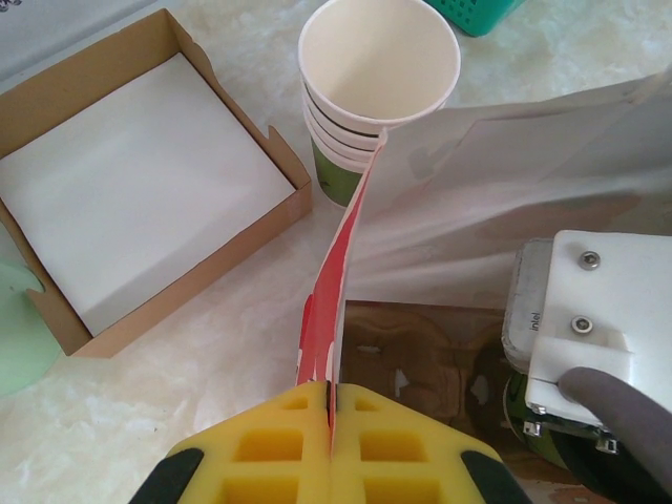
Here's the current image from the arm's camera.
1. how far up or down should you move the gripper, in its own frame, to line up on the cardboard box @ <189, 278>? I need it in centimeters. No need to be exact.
7 cm down.
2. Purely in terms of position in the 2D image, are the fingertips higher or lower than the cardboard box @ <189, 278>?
Lower.
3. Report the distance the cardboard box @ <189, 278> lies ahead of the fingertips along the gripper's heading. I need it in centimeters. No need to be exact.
19 cm.
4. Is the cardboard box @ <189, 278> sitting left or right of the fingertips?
Left.
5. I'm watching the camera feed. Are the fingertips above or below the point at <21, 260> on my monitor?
Below.
